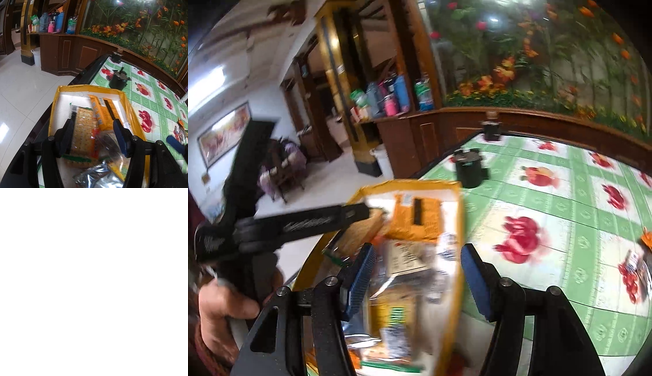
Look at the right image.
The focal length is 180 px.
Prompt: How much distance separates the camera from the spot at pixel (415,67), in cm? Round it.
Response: 125cm

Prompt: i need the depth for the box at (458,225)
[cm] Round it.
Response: 21cm

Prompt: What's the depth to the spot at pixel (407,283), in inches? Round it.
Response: 7in

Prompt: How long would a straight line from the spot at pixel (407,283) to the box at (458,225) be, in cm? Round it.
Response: 9cm

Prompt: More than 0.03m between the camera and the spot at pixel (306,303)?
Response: yep

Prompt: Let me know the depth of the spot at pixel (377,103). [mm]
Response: 1434mm

